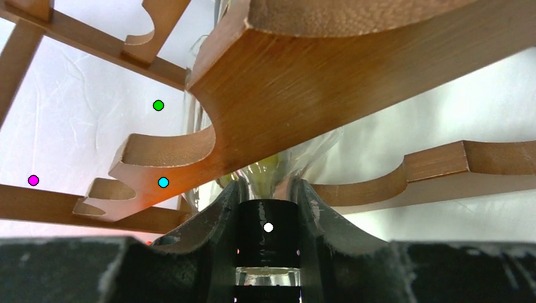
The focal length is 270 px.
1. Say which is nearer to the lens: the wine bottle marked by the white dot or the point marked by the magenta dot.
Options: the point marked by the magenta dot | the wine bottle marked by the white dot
the wine bottle marked by the white dot
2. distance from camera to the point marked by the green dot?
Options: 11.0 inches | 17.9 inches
17.9 inches
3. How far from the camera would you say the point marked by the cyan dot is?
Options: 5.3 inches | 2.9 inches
5.3 inches
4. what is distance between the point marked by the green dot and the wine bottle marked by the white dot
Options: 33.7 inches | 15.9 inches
15.9 inches
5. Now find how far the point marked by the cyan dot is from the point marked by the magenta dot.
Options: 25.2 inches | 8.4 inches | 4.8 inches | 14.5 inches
14.5 inches
